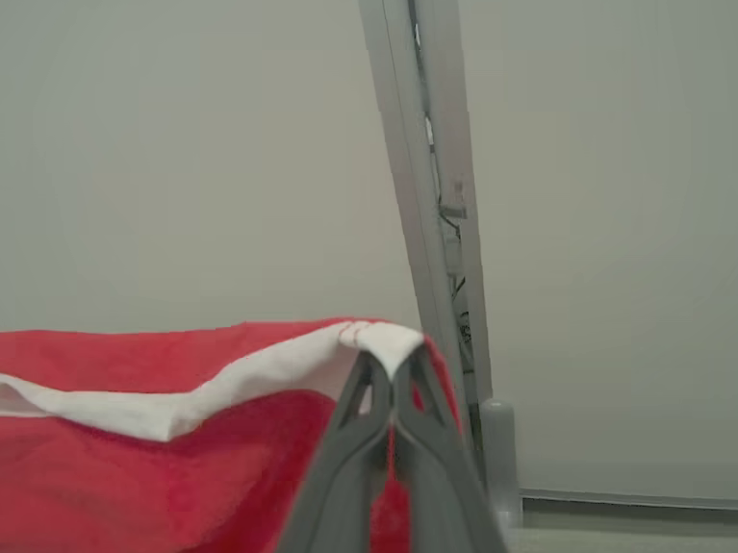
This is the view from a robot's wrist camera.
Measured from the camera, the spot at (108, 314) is 0.647 metres away.
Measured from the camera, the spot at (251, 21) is 0.414 metres away.
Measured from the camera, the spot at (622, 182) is 0.400 metres away.
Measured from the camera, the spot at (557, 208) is 0.427 metres away.
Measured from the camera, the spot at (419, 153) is 0.431 metres away.
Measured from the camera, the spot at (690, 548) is 0.231 metres away.
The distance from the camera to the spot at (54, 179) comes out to 0.557 metres.
